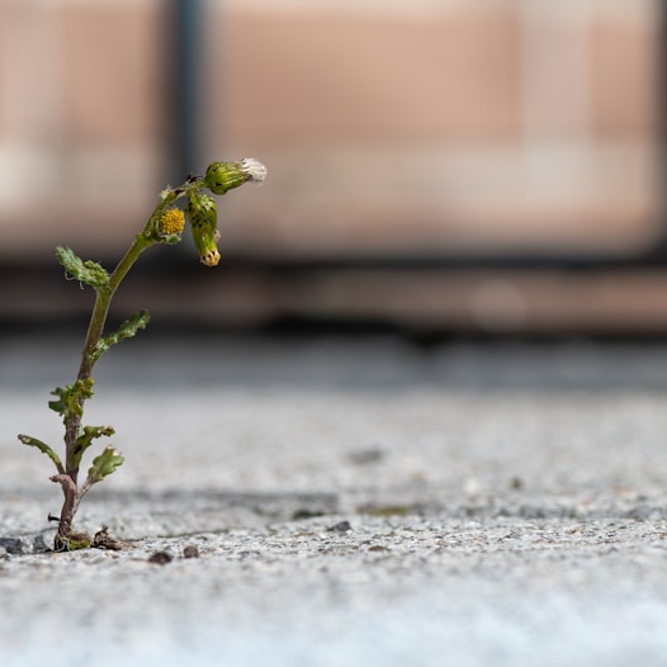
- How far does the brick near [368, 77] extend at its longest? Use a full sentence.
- The actual length of the brick near [368, 77] is close to 19.9 centimetres.
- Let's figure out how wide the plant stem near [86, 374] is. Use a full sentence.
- The estimated width of the plant stem near [86, 374] is 0.3 centimetres.
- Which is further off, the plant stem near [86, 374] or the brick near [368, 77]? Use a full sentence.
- Of the two, the plant stem near [86, 374] and the brick near [368, 77], the farther is the brick.
